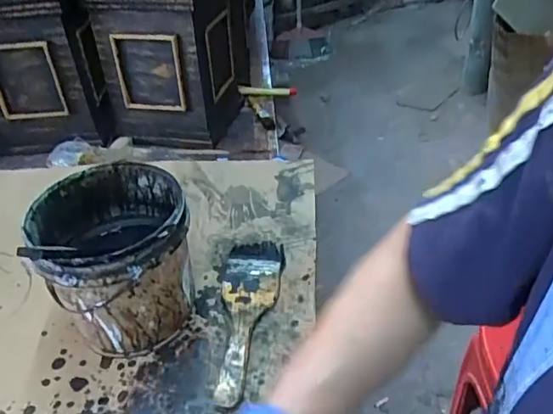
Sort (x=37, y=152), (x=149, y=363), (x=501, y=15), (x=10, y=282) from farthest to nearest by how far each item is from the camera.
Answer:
(x=501, y=15) → (x=37, y=152) → (x=10, y=282) → (x=149, y=363)

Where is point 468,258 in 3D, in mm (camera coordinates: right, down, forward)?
(102, 27, 280)

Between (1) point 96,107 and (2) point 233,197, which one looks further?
(1) point 96,107

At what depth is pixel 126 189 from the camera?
2.275 ft

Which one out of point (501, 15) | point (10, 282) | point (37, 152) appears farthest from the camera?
point (501, 15)

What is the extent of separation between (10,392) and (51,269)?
176 millimetres

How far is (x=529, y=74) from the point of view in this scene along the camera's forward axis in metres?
1.464

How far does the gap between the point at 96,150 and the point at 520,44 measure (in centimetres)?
103.9

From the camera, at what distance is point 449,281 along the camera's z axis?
0.296 meters

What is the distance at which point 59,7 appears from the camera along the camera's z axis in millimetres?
868

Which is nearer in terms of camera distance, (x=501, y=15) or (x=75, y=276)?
(x=75, y=276)

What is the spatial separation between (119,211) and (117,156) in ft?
0.850

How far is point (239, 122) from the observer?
1.102 m

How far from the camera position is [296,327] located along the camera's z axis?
0.643 meters

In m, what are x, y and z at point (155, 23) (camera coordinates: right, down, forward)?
(-0.205, -0.310, 0.892)

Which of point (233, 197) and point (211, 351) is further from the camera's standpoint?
point (233, 197)

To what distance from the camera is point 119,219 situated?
710mm

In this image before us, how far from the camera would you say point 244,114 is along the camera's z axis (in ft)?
3.715

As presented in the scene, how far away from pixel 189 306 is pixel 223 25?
57.9 cm

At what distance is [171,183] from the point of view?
2.137 ft

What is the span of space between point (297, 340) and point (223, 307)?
0.362ft

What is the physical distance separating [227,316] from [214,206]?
20.6 cm

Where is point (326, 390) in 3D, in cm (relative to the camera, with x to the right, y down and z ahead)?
(2.7, 9.8, 28.3)
